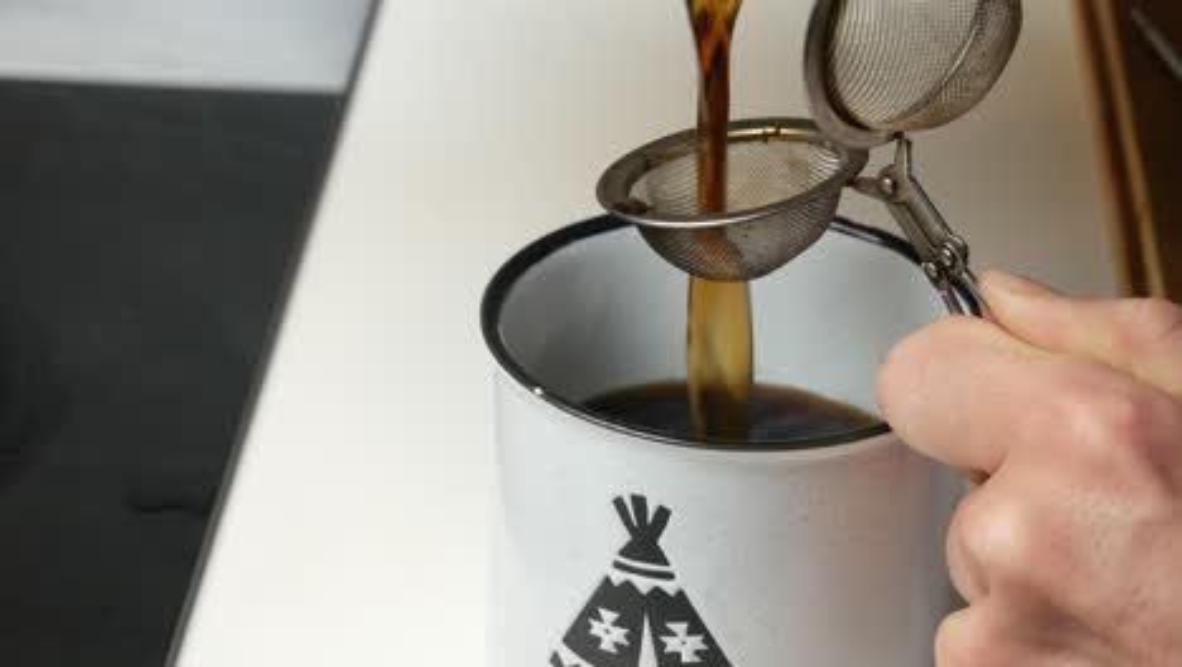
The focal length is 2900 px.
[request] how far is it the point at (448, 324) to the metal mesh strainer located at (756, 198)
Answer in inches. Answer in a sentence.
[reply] Measured in 3D, the distance from the point at (448, 324) to the metal mesh strainer located at (756, 198) is 5.7 in.
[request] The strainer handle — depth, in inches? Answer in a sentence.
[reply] From the lens, the strainer handle is about 18.9 in away.
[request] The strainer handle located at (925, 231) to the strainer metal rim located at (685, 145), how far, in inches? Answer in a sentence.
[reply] The strainer metal rim located at (685, 145) lies at a distance from the strainer handle located at (925, 231) of about 2.0 in.
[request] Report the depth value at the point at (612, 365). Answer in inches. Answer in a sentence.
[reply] The camera's distance to the point at (612, 365) comes out to 21.0 in.
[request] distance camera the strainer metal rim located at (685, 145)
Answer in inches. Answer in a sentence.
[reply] The scene depth at the strainer metal rim located at (685, 145) is 20.1 in.
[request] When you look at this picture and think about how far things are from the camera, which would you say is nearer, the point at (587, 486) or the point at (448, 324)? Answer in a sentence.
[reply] Of the two, the point at (587, 486) and the point at (448, 324), the one nearest the camera is the point at (587, 486).
